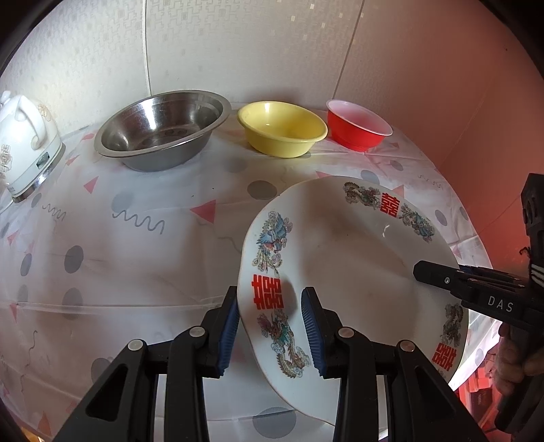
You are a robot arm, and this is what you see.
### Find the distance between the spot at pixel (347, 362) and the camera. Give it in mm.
61 mm

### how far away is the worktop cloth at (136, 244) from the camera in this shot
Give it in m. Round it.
0.16 m

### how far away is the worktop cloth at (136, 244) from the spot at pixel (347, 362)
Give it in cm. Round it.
18 cm

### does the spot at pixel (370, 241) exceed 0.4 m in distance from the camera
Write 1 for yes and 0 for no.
0

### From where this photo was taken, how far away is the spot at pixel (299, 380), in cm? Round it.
9 cm

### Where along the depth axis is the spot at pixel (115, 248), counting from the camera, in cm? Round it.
16 cm

